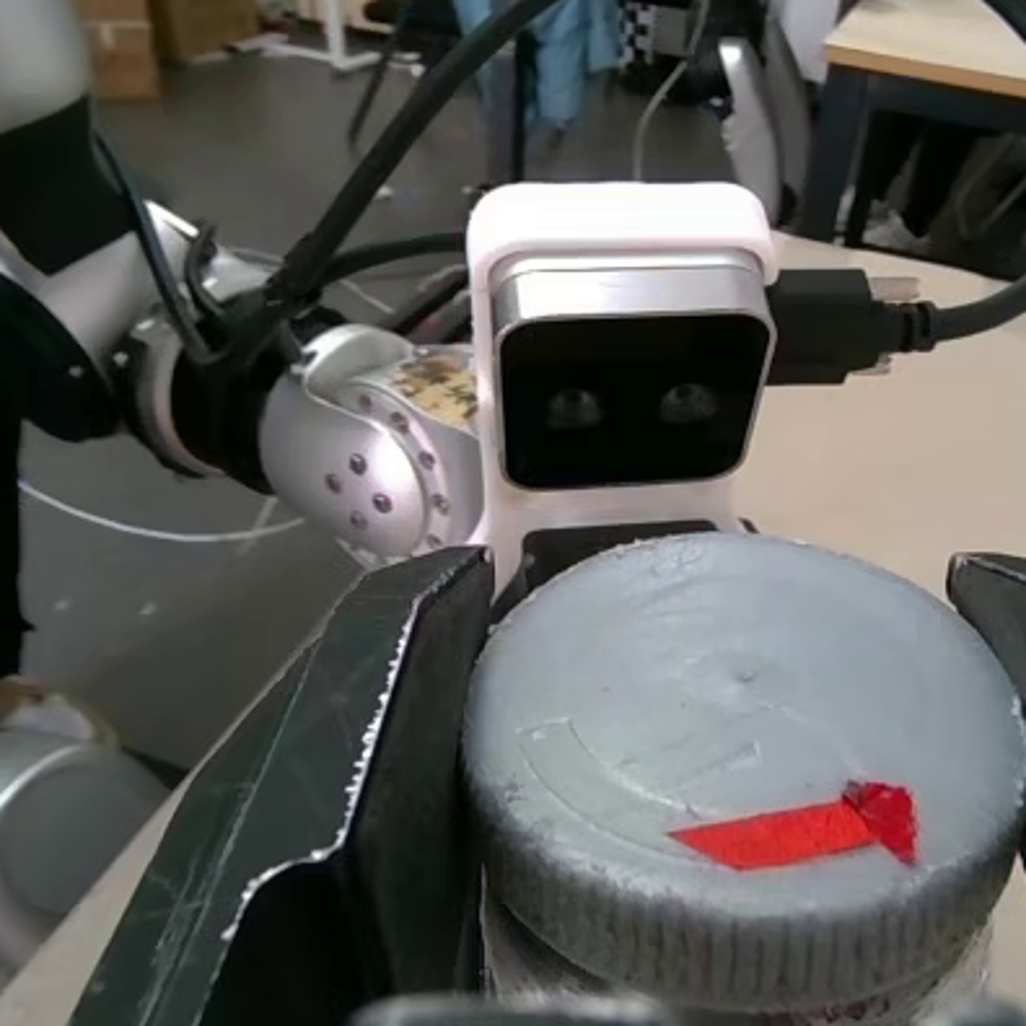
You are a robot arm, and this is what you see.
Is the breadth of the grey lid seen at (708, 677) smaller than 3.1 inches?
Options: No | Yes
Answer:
Yes
